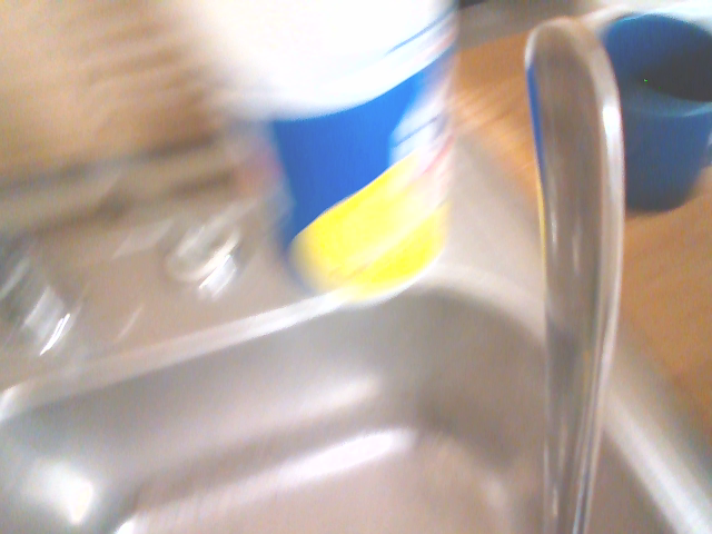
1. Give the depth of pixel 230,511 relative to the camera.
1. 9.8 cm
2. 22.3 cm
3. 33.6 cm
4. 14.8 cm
3
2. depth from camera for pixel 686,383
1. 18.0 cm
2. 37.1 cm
2
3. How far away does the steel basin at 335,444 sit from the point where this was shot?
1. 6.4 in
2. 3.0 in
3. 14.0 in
3
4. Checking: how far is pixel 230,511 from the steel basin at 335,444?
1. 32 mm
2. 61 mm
2
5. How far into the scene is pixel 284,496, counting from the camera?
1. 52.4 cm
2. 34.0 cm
2
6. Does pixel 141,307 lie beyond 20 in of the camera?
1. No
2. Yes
1
